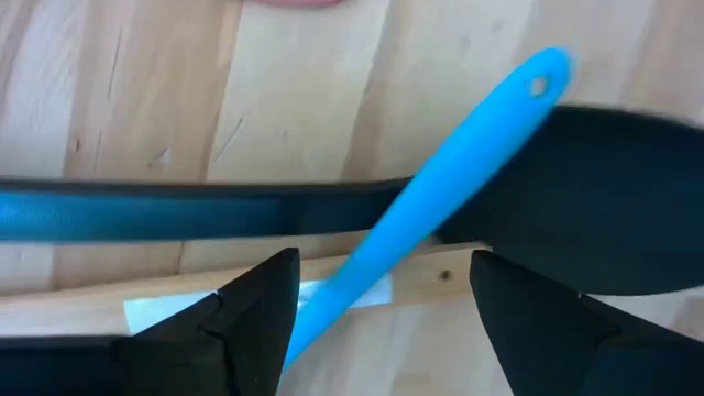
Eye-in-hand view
Operator: Give me the range from the camera to the point at x=265, y=296.
1) 3.0 inches
2) 1.1 inches
3) 1.9 inches
Robot: 1
Operator: Give me the range from the camera to the point at x=328, y=46.
1) 8.4 inches
2) 4.5 inches
3) 30.1 inches
4) 15.9 inches
Robot: 2
Operator: Give me the range from the camera to the point at x=483, y=79.
1) 4.8 inches
2) 8.8 inches
Robot: 1
Operator: Give me the range from the camera to the point at x=640, y=109.
1) 5.2 inches
2) 3.6 inches
Robot: 1
Operator: Give me the range from the camera to the point at x=267, y=364.
1) 2.2 inches
2) 3.1 inches
3) 6.6 inches
4) 4.5 inches
Robot: 2
Operator: Give me the range from the camera to the point at x=484, y=217.
1) 2.5 inches
2) 9.1 inches
3) 4.8 inches
4) 17.2 inches
Robot: 3
